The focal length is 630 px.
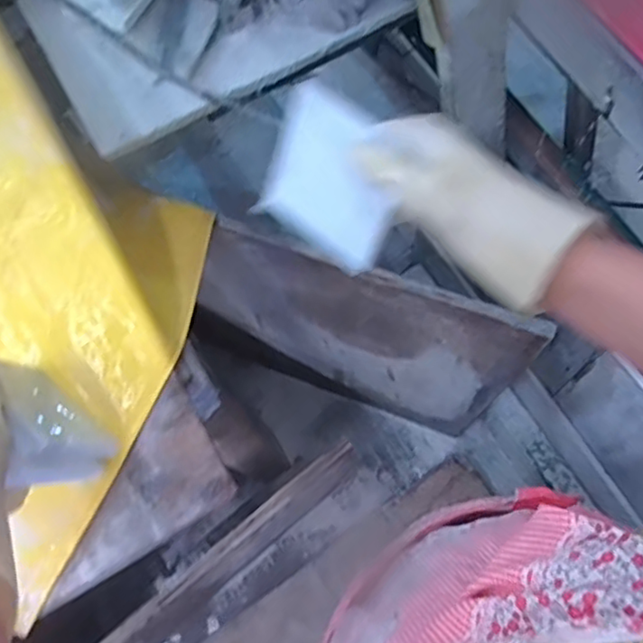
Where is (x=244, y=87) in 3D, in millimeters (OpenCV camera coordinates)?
(-84, -255, 688)

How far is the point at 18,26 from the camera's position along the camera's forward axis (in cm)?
71.9

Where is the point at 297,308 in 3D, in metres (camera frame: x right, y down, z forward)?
(-0.034, -0.018, 0.892)

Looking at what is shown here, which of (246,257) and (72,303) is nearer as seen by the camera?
(72,303)

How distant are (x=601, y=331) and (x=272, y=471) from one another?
92.5 centimetres

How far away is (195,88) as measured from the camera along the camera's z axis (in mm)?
664

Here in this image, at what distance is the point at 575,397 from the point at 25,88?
0.780 m

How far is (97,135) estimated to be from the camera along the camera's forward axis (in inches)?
26.72

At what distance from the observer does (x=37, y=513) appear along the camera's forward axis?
479 millimetres

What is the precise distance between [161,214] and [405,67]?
3.120 feet

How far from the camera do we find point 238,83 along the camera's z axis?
689mm

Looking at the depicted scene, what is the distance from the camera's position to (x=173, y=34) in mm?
681

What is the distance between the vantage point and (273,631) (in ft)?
3.761

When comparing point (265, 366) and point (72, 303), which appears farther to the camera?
point (265, 366)

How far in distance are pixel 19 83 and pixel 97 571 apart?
1.478 ft

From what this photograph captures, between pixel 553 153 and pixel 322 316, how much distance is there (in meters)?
0.387

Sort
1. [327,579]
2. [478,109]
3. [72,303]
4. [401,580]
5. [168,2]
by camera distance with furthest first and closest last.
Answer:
1. [327,579]
2. [478,109]
3. [168,2]
4. [72,303]
5. [401,580]

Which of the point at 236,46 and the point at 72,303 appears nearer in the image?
the point at 72,303

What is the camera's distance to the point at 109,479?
0.474 meters

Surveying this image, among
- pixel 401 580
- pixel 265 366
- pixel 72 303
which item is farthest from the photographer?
pixel 265 366

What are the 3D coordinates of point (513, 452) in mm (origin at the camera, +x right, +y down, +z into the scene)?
(334, 229, 1102)

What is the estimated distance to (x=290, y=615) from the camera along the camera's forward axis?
1.146 metres

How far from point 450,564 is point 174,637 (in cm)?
94.5
